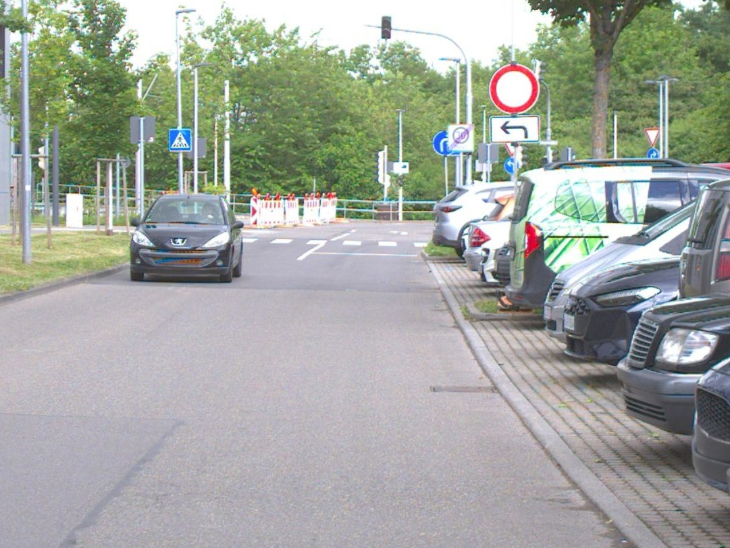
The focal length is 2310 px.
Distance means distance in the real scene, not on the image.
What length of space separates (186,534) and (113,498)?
1069 mm

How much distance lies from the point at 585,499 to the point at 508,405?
216 inches

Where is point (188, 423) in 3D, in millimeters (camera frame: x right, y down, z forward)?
(-1169, 983, 15340)

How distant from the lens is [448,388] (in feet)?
61.9

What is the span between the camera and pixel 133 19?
189 feet

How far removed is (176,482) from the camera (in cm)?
1236

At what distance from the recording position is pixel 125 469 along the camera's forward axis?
41.6 ft

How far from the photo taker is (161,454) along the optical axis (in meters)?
13.6

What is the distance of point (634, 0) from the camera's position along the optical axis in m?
28.8

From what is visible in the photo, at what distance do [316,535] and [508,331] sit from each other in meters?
15.7

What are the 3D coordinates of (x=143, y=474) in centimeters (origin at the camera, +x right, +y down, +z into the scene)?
(-120, 108, 1256)

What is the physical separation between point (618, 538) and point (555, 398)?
6.99 m

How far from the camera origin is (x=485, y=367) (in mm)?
21219

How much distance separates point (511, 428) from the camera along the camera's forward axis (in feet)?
51.7

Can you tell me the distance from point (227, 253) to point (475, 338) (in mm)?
12653

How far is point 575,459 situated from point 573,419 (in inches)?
86.7

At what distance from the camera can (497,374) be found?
20.3m

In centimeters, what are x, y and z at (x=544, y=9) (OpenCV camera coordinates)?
(230, -337, 2978)
